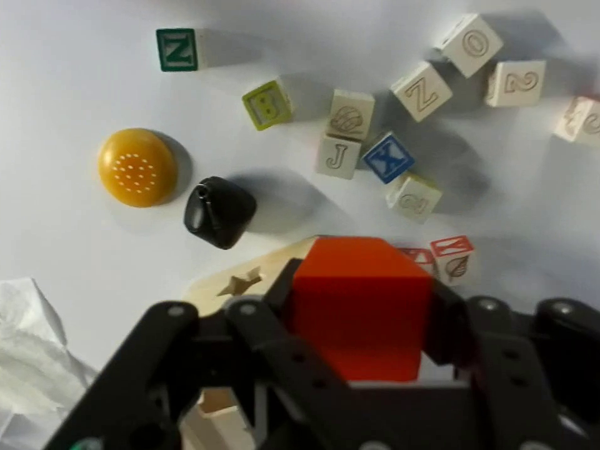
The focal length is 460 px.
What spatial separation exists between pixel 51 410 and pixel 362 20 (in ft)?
1.834

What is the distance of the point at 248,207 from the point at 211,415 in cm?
16.5

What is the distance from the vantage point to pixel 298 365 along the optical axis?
0.094m

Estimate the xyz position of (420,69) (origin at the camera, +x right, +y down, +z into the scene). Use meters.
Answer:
(0.085, -0.111, 0.335)

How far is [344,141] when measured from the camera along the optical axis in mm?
356

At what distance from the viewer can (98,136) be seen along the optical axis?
1.298ft

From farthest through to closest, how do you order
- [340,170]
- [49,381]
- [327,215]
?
[49,381]
[327,215]
[340,170]

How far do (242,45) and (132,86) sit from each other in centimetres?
9.9

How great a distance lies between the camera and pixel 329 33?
13.91 inches

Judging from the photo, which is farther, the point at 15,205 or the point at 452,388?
the point at 15,205

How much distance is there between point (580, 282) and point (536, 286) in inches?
1.44

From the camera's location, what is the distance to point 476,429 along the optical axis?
8.7cm

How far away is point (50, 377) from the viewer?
0.522 metres

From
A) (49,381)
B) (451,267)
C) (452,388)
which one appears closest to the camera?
(452,388)

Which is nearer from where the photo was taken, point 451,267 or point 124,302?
point 451,267

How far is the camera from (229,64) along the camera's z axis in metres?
0.365

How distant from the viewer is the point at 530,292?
0.434 m

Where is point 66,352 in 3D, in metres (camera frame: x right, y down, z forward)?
(-0.269, 0.147, 0.508)

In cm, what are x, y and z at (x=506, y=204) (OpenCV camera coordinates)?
(17.3, -1.8, 40.2)

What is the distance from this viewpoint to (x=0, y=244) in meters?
0.449

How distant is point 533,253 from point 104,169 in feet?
1.258

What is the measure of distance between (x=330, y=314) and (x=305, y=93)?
0.870ft
